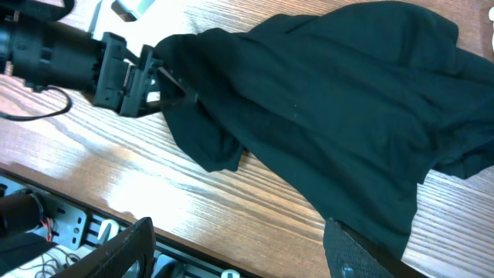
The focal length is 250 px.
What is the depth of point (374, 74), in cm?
30.5
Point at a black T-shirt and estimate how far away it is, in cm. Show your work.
Position in the image: (332, 93)
Endpoints: (197, 34), (486, 168)
Size in pixels = sqrt((486 - 197)^2 + (168 - 34)^2) = 319 px
Actual size ≈ 40.9 cm
Distance from the camera = focal length * actual size / size in pixels = 250 * 40.9 / 319 = 32.1 cm
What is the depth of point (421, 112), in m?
0.306
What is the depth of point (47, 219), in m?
0.391
